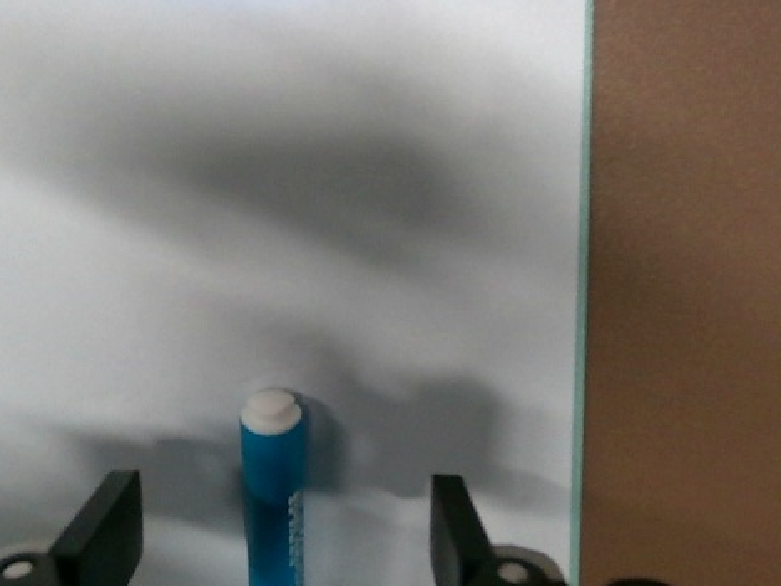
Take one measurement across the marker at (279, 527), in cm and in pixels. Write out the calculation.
True span ≈ 1.5 cm
Edges: (246, 527), (303, 527)
Apparent span = 303 − 246 = 57 px
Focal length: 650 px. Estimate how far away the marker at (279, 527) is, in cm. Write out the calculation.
Depth = focal length × true span ÷ apparent span = 650 × 1.5 ÷ 57 = 17.1 cm
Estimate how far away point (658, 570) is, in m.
0.184
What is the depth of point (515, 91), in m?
0.146
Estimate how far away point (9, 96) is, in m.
0.150
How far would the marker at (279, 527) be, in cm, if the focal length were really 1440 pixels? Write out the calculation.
Depth = focal length × true span ÷ apparent span = 1440 × 1.5 ÷ 57 = 37.9 cm
